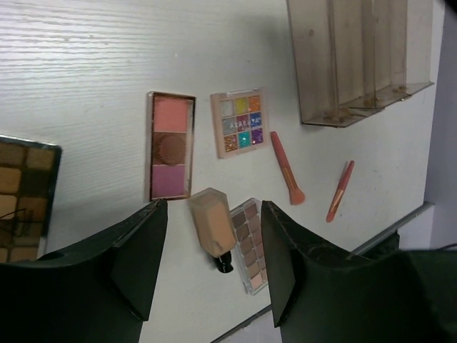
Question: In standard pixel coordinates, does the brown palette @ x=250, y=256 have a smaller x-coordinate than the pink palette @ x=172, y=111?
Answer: no

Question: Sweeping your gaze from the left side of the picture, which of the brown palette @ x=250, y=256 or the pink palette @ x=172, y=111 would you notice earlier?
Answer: the pink palette

